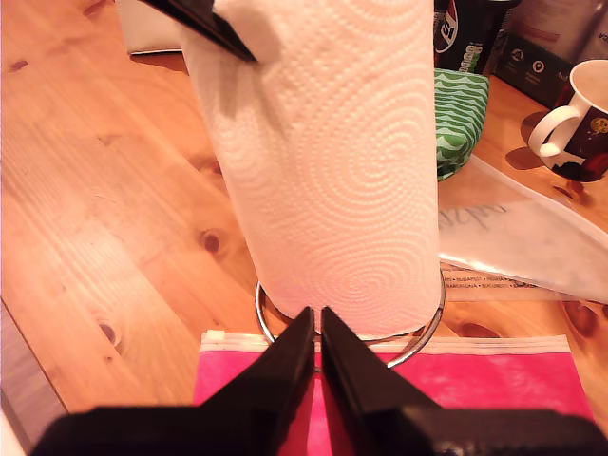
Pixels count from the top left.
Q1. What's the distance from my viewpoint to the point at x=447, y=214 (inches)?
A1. about 14.7 in

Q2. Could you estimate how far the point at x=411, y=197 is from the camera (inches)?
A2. about 7.9 in

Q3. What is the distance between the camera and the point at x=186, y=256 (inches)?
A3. about 13.4 in

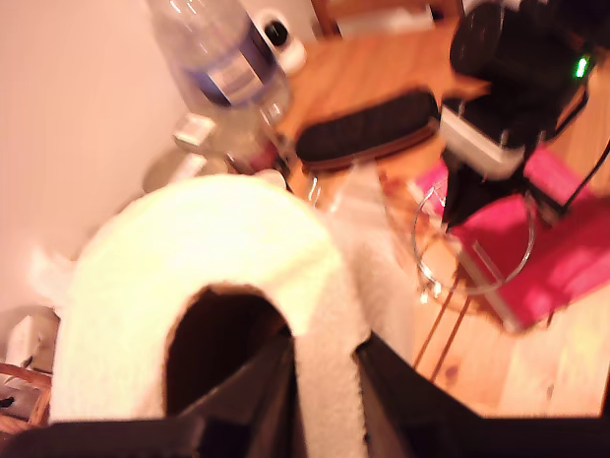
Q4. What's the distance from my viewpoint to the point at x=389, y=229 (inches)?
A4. about 24.7 in

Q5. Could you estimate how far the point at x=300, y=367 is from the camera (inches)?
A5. about 4.2 in

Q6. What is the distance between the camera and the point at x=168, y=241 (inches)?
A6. about 4.3 in

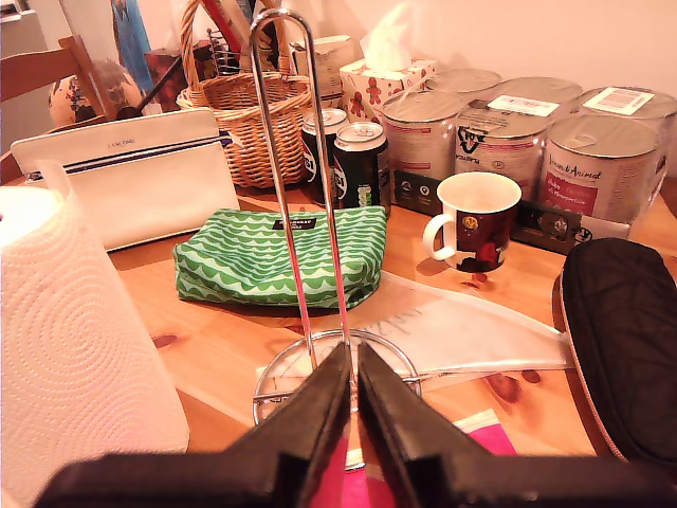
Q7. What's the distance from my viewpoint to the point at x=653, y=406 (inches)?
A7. about 12.3 in

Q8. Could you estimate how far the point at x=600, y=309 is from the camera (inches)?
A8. about 15.2 in

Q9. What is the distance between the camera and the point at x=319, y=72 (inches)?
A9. about 28.9 in

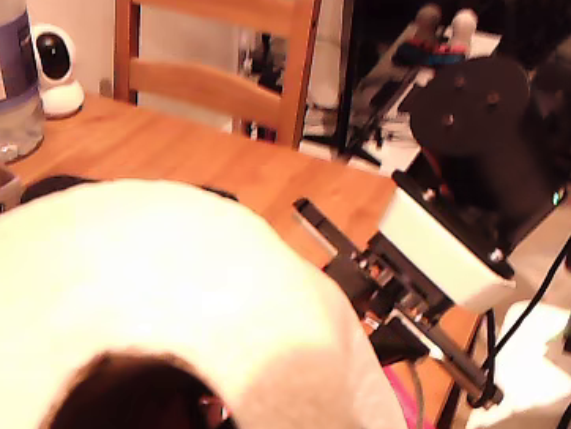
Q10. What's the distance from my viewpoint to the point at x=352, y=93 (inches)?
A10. about 71.6 in

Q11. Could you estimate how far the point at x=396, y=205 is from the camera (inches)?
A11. about 14.0 in

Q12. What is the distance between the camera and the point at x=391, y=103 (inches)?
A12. about 72.6 in

